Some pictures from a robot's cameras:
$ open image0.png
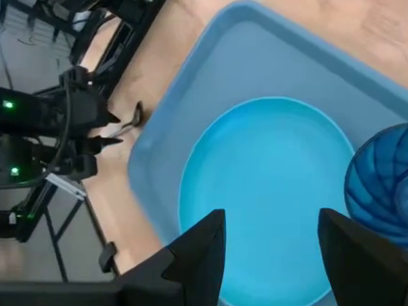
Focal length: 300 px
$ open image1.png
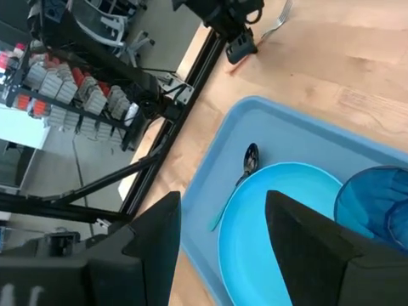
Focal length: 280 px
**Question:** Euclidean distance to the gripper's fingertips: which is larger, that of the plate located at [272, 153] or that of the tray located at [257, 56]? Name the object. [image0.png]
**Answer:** the tray

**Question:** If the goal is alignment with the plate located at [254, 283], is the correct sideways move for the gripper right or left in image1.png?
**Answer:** right

